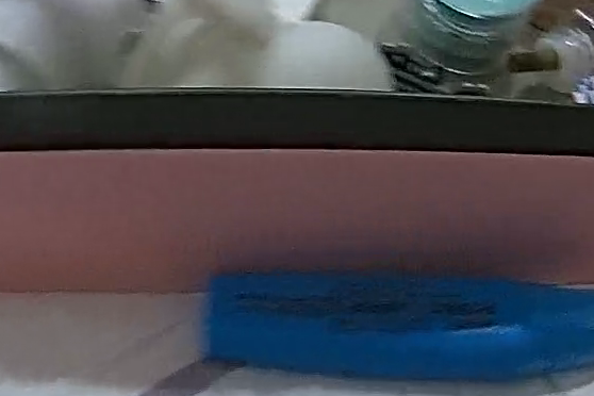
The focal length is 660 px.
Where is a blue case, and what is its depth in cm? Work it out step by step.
Pixel: (408, 326)
Opposite edges: (412, 381), (415, 273)
Size in the image = √((415 - 412)² + (381 - 273)²) = 108 px
Physical size ≈ 2.6 cm
Distance = focal length × physical size / size in the image = 660 × 2.6 / 108 = 15.9 cm
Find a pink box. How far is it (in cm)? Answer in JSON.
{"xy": [323, 217], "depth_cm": 14.4}
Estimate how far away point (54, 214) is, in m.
0.137
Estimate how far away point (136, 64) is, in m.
0.157
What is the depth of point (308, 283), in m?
0.154
